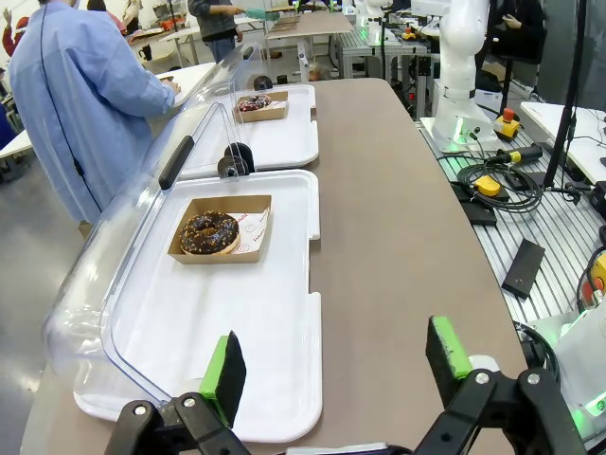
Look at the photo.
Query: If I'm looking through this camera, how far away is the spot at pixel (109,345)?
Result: I'd estimate 21.5 centimetres.
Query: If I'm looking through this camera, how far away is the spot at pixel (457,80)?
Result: I'd estimate 83.6 centimetres.
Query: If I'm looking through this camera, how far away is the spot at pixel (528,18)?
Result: I'd estimate 185.0 centimetres.
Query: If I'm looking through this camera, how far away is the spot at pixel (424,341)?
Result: I'd estimate 37.5 centimetres.
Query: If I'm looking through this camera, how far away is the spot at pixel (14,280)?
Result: I'd estimate 171.3 centimetres.
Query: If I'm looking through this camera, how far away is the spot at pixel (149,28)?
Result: I'd estimate 390.8 centimetres.
